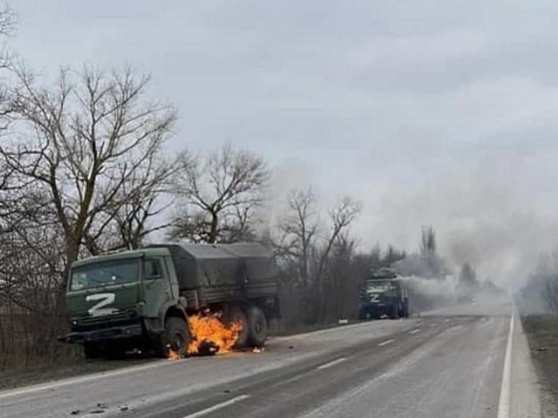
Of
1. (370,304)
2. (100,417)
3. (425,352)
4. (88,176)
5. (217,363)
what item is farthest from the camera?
(370,304)

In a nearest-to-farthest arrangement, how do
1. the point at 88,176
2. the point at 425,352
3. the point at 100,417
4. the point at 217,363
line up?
1. the point at 100,417
2. the point at 217,363
3. the point at 425,352
4. the point at 88,176

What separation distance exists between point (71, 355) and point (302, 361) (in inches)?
332

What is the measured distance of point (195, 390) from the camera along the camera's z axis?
13.7m

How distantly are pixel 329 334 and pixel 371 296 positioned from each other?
2277 centimetres

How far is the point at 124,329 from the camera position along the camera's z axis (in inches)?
826

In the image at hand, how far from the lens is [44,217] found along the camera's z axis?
27161 millimetres

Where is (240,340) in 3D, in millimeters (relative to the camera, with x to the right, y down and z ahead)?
(-1216, 4121, 25964)

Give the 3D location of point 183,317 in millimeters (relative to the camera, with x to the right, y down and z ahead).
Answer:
(-2613, 2968, 22684)

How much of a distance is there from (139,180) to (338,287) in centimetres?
3222

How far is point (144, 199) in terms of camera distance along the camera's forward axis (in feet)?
127

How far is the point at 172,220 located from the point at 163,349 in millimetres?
25068

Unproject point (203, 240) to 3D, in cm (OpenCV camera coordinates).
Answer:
(-475, 200, 5208)

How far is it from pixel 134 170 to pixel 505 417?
95.8 feet

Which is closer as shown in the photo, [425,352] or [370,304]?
[425,352]

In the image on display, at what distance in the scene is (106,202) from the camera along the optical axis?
36.1 meters

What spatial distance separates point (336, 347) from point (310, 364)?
6852 millimetres

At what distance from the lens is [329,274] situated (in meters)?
68.5

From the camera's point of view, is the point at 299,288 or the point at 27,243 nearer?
the point at 27,243

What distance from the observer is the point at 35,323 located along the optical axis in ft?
86.2

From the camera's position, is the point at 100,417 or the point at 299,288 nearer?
the point at 100,417

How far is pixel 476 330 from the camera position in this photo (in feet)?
123

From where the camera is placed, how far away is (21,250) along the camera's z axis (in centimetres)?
2568
